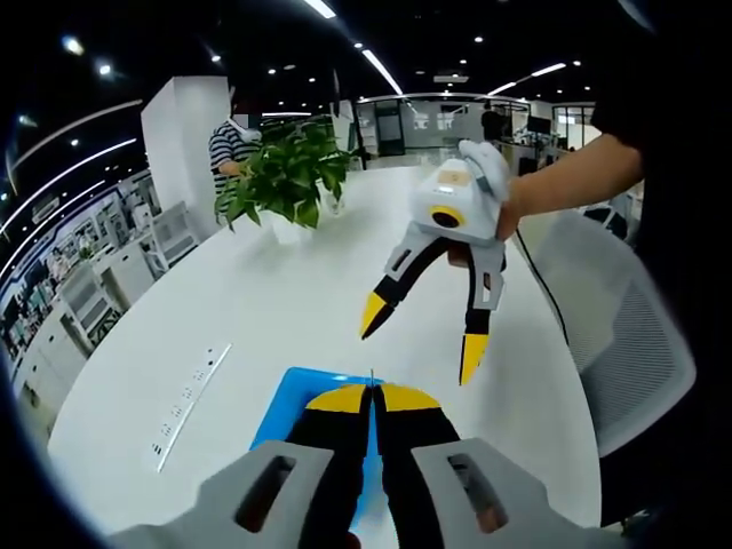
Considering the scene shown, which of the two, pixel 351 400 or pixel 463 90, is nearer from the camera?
pixel 351 400

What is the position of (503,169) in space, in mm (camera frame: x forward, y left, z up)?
(152, -101, 80)

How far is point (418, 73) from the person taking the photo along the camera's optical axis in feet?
12.369

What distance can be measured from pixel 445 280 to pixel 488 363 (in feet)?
0.671

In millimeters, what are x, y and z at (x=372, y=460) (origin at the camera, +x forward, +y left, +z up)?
(206, -1, -201)

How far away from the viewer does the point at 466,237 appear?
0.657 feet

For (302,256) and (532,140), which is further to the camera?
(532,140)

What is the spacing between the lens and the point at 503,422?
215mm

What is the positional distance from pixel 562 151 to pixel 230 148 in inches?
212.96

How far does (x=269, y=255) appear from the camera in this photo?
666 mm

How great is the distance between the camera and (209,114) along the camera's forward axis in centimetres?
214.0

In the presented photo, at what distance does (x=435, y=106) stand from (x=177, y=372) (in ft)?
21.161

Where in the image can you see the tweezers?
(372, 376)

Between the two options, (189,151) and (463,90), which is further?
(463,90)

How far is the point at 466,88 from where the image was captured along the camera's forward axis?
4169 millimetres

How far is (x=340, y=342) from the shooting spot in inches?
14.40

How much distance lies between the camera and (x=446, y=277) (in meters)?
0.470

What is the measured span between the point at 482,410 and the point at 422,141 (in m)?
6.260

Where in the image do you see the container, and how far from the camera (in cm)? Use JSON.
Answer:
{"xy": [284, 404], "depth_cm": 24.2}
